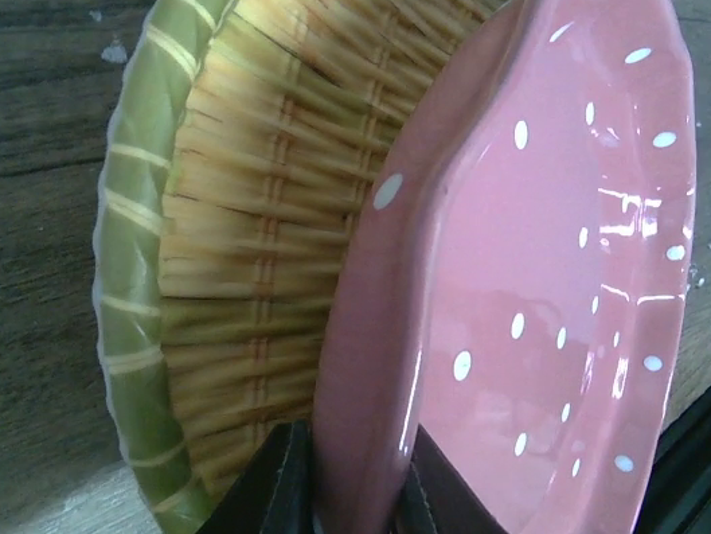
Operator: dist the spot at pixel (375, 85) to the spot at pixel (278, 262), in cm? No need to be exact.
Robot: That's roughly 5 centimetres.
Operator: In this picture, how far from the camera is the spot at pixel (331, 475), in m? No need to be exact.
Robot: I'd say 0.07 metres.
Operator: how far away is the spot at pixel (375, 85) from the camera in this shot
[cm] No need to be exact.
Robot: About 13 centimetres from the camera.
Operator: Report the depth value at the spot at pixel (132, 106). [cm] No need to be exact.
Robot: 8 centimetres.
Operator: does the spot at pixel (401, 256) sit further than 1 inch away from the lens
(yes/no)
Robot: yes
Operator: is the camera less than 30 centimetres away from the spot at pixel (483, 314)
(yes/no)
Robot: yes
